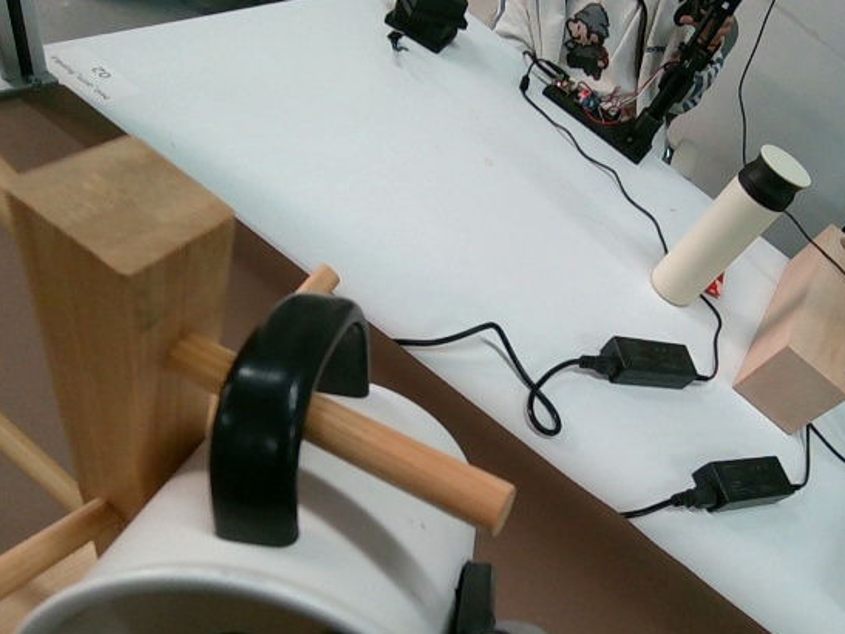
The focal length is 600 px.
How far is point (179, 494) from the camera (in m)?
0.121
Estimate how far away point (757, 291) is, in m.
0.901
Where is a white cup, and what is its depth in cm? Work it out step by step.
Pixel: (369, 572)
Opposite edges: (63, 591), (454, 590)
Apparent size = sqrt((454 - 63)^2 + (591 - 590)^2) = 391 px
Physical size ≈ 7.6 cm
Depth = focal length * physical size / apparent size = 600 * 7.6 / 391 = 11.7 cm
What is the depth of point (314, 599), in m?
0.105
